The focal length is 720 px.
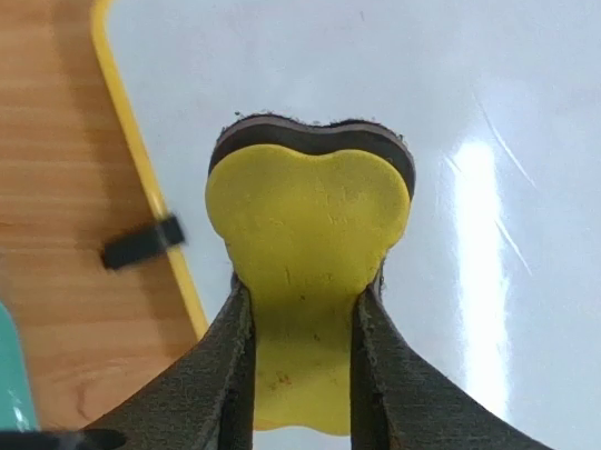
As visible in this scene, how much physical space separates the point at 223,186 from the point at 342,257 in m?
0.03

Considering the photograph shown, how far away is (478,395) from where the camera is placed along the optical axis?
31.6 cm

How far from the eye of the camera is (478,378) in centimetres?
31.4

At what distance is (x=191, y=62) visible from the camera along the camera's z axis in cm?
29.4

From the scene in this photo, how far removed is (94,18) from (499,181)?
0.597 feet

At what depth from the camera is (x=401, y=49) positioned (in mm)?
291

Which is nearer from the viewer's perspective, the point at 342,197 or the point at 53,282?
the point at 342,197

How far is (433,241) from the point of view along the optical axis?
302 millimetres

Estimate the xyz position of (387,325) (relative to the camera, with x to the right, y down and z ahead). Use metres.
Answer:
(0.015, 0.017, 0.126)

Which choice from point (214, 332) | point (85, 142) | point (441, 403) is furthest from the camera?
point (85, 142)

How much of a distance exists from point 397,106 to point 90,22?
13.3 cm

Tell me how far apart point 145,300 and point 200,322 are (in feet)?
0.10

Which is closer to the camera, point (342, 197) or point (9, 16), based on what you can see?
point (342, 197)

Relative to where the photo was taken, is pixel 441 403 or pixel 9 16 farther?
pixel 9 16

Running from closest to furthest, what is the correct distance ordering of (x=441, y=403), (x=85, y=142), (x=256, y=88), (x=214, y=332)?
(x=441, y=403) < (x=214, y=332) < (x=256, y=88) < (x=85, y=142)

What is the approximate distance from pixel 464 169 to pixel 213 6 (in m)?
0.12

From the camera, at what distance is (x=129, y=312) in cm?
31.0

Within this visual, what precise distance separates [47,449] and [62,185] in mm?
280

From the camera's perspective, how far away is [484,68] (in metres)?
0.29

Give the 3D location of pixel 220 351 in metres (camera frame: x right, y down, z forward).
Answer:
(-0.012, 0.019, 0.111)

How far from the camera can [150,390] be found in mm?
96

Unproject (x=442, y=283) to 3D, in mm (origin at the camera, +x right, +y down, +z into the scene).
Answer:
(60, 25, 306)

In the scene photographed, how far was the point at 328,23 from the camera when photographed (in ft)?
0.96
